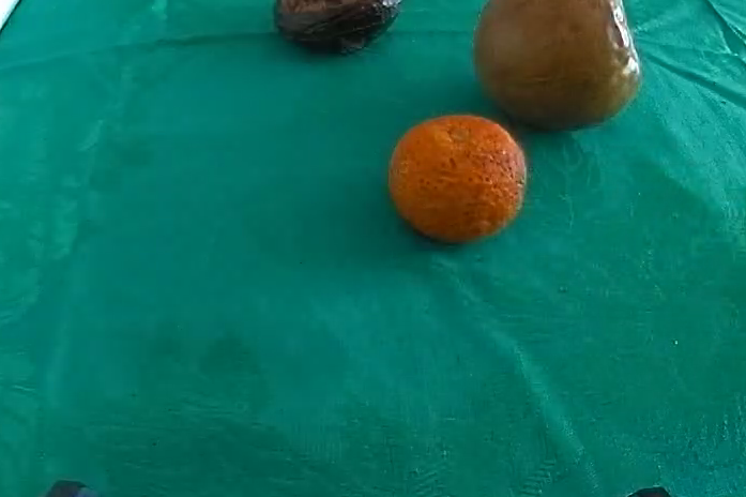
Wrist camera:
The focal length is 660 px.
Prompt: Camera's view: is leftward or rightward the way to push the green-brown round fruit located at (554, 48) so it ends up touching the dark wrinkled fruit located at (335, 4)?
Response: Leftward

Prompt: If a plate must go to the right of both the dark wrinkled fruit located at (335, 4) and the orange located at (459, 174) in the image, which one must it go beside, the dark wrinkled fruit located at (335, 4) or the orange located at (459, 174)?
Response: The orange

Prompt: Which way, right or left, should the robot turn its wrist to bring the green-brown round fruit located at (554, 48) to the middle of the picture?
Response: Right

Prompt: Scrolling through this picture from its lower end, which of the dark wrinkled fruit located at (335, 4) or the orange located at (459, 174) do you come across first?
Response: The orange

